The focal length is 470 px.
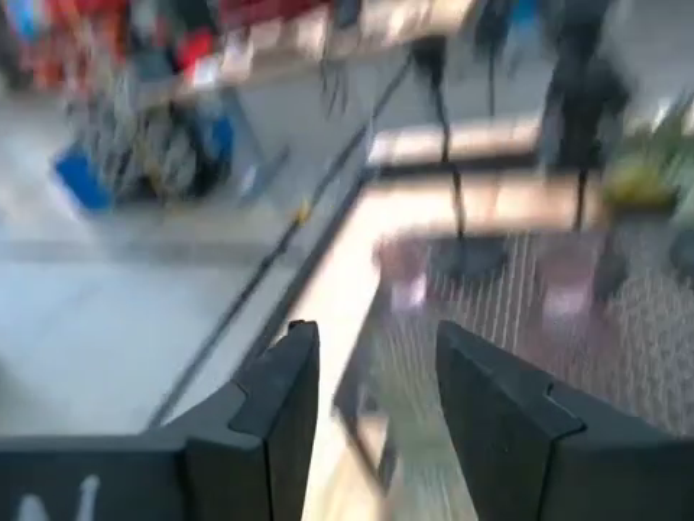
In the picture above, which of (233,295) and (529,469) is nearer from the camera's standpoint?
(529,469)

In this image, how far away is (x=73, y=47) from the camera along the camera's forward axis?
8.623 feet

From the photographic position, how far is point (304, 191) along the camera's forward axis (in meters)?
2.863

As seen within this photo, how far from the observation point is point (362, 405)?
34.9cm

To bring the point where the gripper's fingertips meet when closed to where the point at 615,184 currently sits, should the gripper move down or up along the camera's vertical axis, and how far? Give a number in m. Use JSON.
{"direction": "up", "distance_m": 0.111}

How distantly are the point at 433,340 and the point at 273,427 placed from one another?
32.7cm

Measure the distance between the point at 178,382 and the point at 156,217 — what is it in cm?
163.6

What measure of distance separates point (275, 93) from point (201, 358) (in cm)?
330.0

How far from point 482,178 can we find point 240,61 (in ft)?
6.600

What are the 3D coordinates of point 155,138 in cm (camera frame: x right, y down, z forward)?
(-120.6, -76.9, 291.7)

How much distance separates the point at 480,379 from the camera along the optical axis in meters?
0.079

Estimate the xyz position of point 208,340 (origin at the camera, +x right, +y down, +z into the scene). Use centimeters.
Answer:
(-60.6, 35.1, 203.5)

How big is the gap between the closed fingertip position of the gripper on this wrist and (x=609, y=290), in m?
0.323

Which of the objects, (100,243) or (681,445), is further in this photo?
(100,243)

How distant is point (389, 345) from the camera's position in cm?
38.6

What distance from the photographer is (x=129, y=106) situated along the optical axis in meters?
2.695

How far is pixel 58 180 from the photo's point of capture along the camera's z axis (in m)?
3.447

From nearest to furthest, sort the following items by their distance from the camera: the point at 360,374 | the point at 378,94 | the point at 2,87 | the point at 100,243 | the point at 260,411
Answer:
the point at 260,411, the point at 360,374, the point at 100,243, the point at 378,94, the point at 2,87

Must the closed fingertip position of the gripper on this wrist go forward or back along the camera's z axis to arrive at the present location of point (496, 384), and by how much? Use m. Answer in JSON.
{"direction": "back", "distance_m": 0.036}

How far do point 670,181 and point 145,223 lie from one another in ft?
10.286

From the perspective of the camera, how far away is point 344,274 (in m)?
0.701

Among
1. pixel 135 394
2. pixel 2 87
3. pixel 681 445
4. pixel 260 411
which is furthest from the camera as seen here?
pixel 2 87

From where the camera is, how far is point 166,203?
3295 millimetres

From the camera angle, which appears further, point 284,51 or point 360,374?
point 284,51

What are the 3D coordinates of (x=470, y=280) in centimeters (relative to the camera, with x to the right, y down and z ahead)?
(10.7, 1.7, 41.0)

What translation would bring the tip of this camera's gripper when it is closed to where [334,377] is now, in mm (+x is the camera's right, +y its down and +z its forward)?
(-23, 118, 447)

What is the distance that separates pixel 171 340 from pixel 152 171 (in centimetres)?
138.0
